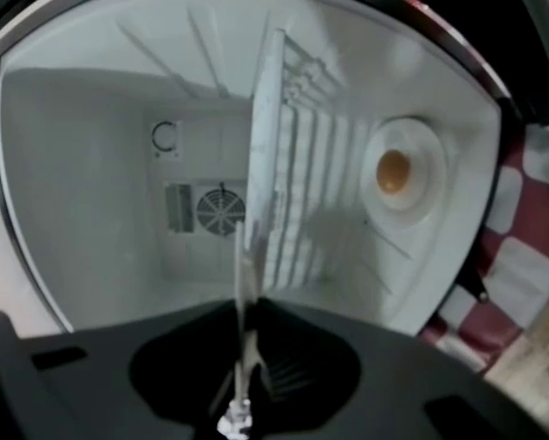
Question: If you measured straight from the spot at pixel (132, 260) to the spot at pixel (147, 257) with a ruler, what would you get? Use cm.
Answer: Approximately 4.7 centimeters.

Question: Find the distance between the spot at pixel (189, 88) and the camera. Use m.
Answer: Somewhere near 0.151 meters.

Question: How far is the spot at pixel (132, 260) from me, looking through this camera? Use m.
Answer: 0.214 meters or so.

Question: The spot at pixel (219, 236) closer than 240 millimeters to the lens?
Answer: No

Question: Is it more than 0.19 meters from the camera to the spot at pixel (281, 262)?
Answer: Yes

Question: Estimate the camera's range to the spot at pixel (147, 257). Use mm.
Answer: About 260 millimeters from the camera.

